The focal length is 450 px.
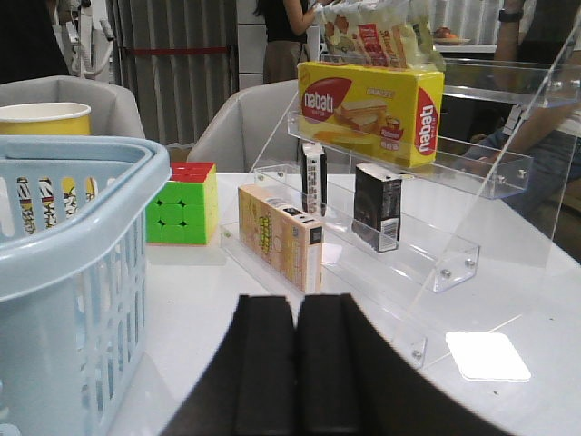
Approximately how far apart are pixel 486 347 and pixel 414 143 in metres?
0.20

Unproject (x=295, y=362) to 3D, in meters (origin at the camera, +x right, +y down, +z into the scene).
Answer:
(0.002, 0.031, 0.090)

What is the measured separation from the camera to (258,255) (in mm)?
563

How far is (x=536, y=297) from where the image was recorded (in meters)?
0.50

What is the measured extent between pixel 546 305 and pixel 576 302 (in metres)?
0.04

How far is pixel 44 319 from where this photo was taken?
216 mm

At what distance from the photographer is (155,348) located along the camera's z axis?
414 mm

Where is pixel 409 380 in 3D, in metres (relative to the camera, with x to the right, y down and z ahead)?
(0.021, 0.030, 0.078)

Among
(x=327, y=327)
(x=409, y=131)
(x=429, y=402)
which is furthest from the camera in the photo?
(x=409, y=131)

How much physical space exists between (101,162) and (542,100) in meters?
0.36

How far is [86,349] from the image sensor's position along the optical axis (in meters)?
0.26

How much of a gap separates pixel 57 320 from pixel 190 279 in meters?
0.30

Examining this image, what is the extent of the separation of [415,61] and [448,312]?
0.26 meters

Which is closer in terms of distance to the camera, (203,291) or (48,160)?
(48,160)

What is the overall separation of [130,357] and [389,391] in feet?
1.06

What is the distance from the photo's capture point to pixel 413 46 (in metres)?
0.46

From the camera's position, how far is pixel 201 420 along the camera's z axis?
0.233ft

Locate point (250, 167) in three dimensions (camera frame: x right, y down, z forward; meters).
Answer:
(-0.094, -0.100, 1.118)

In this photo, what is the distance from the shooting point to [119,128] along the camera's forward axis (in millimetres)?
1041

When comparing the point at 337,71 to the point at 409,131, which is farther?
the point at 337,71

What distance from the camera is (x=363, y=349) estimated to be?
88 mm

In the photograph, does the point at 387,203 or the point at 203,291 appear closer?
the point at 387,203

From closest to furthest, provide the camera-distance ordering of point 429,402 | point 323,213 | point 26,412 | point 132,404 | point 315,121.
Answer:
point 429,402, point 26,412, point 132,404, point 323,213, point 315,121
